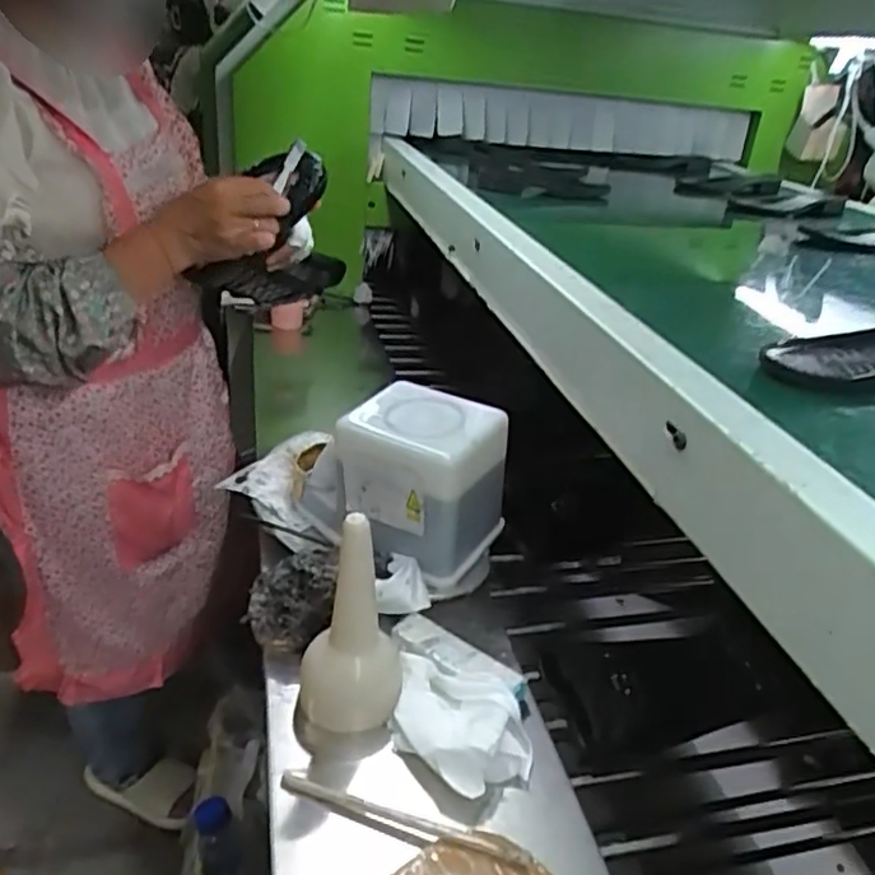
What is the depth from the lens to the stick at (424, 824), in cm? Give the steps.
Edges: (281, 779), (534, 860)
Real size across the line of sight ≈ 20.0 cm
Size in pixels = √((534 − 281)² + (860 − 779)²) = 266 px
Focal length ≈ 740 px
Depth = focal length × real size / size in pixels = 740 × 20.0 / 266 = 55.6 cm
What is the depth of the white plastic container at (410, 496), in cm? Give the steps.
Edges: (431, 388), (431, 584)
Real size across the line of sight ≈ 21.5 cm
Size in pixels = 584 − 388 = 196 px
Depth = focal length × real size / size in pixels = 740 × 21.5 / 196 = 81.2 cm
